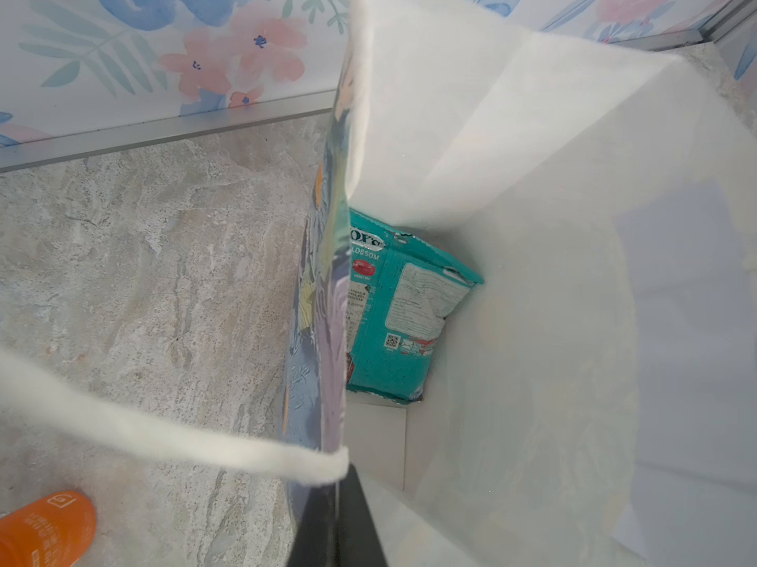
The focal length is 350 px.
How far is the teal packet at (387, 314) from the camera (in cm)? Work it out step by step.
Actual span: about 14.3 cm
Opposite edges: (356, 390), (420, 239)
Span in the image = sqrt((420 - 356)^2 + (390 - 239)^2) = 164 px
Distance from the camera = focal length * actual span / span in the image = 350 * 14.3 / 164 = 30.5 cm
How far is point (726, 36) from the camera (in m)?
0.572
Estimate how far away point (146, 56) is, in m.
0.324
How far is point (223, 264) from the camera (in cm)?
34.7
